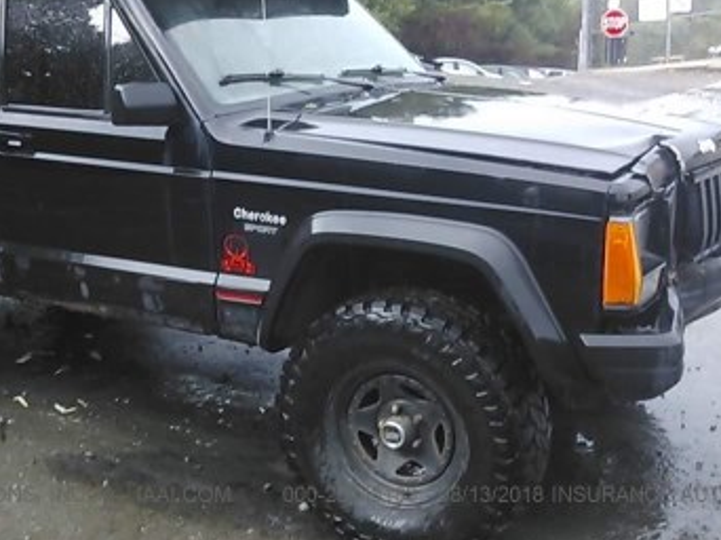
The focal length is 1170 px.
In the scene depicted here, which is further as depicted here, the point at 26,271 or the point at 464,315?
the point at 26,271

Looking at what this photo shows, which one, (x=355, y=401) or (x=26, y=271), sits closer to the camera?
(x=355, y=401)

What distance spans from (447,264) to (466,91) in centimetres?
140

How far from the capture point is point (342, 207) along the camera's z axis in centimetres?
396

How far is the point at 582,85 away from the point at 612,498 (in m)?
16.4

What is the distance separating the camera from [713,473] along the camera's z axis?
477cm

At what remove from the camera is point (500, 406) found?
3.76 metres

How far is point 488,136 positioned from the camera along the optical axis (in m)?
3.97

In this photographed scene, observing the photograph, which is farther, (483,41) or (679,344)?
(483,41)

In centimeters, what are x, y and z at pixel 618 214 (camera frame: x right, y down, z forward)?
(78, -17, 359)

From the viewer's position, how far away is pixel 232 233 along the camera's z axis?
4217mm

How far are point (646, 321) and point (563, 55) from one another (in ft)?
146

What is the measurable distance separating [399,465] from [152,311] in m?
1.15

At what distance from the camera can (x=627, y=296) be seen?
3635mm

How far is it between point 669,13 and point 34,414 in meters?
24.5

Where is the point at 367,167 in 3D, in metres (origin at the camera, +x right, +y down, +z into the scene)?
(0.02, -0.34, 3.92)

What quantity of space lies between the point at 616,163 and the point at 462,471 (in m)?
1.10

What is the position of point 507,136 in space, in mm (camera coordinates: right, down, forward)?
(491, -452, 3975)

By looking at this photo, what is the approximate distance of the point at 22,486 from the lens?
4.51 meters

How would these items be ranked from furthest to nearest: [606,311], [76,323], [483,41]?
[483,41] → [76,323] → [606,311]

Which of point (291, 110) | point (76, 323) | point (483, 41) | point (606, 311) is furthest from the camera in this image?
point (483, 41)

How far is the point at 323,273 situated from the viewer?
412 centimetres

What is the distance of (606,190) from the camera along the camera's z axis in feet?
11.8
